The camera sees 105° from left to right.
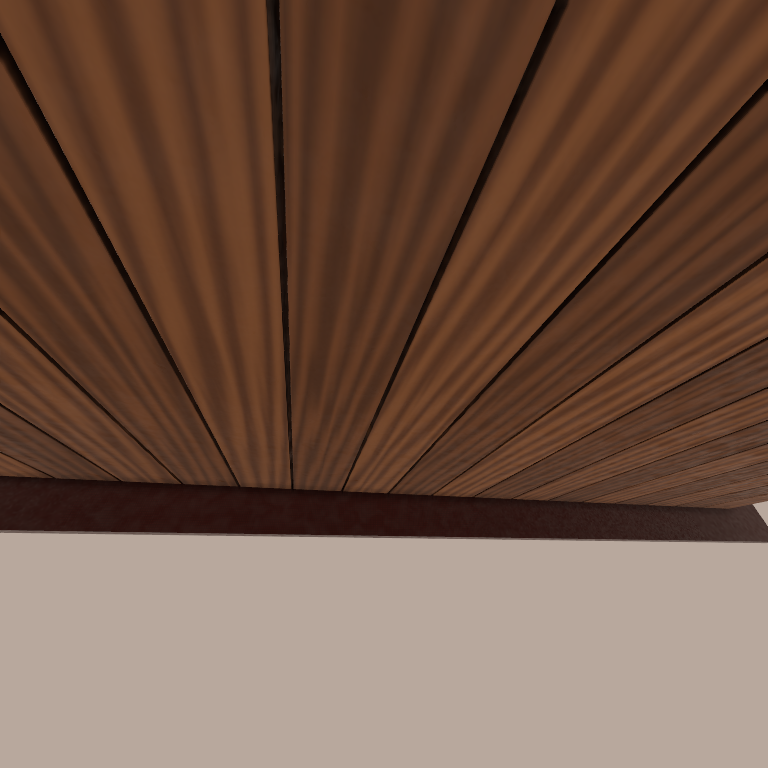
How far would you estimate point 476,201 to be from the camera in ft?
0.953

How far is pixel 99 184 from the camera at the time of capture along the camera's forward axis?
0.272 meters

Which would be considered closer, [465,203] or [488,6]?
[488,6]

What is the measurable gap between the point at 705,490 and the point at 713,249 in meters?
1.421

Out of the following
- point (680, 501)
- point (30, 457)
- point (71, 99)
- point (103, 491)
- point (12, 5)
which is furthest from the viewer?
point (680, 501)

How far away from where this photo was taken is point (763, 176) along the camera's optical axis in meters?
0.277

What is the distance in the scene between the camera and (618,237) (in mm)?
322

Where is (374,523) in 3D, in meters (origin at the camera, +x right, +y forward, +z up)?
(-0.035, 1.087, -0.512)

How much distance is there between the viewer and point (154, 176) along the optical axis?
10.52 inches

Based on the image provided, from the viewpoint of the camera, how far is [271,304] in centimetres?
38.8

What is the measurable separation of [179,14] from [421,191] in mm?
199

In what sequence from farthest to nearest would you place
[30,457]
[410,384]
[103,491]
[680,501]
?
[680,501] > [103,491] > [30,457] > [410,384]

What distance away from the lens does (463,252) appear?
33.3 cm

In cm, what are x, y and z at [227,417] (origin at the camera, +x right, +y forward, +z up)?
(-33.6, 63.5, -7.2)

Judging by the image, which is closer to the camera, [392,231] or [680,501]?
[392,231]

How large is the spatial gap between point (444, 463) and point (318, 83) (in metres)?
0.851

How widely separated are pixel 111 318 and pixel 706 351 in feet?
2.964

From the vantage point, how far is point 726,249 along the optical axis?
0.337 meters

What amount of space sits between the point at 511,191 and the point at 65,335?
61.0 cm

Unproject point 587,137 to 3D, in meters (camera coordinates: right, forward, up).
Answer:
(0.172, 0.250, 0.208)

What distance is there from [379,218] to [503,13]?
155mm

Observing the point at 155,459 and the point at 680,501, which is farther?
the point at 680,501

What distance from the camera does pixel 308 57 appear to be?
0.687 ft
